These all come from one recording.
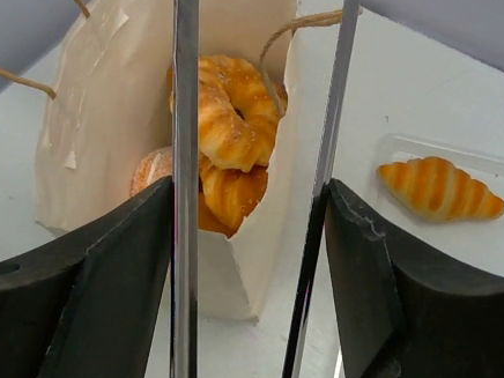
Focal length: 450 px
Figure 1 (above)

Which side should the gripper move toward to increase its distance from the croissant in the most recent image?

left

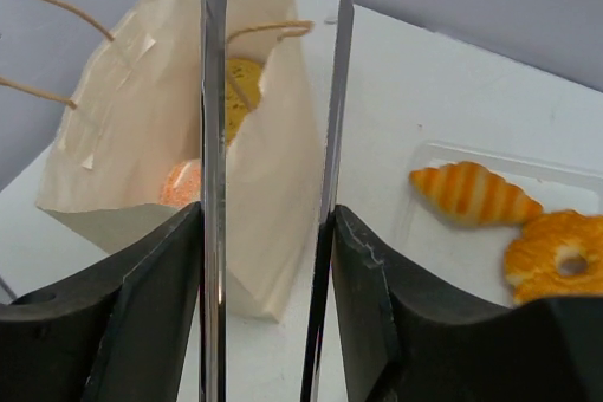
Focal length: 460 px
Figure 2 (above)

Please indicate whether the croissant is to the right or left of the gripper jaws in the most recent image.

right

